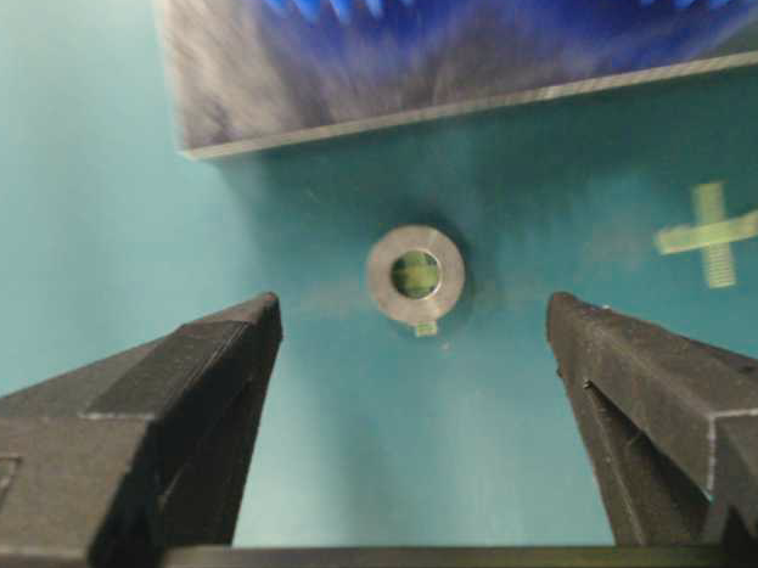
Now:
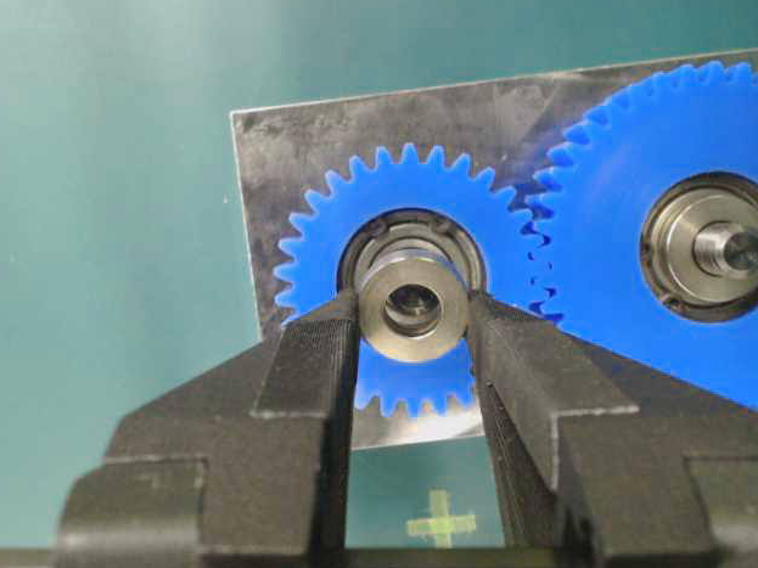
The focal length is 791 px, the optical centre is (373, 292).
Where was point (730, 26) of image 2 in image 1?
out of view
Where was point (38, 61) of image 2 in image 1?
out of view
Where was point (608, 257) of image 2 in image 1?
out of view
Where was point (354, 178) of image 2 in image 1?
out of view
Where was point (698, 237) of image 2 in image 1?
out of view
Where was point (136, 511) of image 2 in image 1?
out of view
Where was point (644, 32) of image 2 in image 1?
out of view
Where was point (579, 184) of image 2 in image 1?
out of view
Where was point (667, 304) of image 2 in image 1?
out of view
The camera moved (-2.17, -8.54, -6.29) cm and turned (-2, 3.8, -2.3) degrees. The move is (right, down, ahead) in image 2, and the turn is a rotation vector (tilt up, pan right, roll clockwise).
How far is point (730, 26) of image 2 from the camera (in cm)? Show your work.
Match in image 1: out of view, so can't triangulate
Estimated depth ~ 23.3 cm
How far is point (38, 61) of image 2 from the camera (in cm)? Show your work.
Match in image 1: out of view, so can't triangulate
Estimated depth ~ 23.7 cm
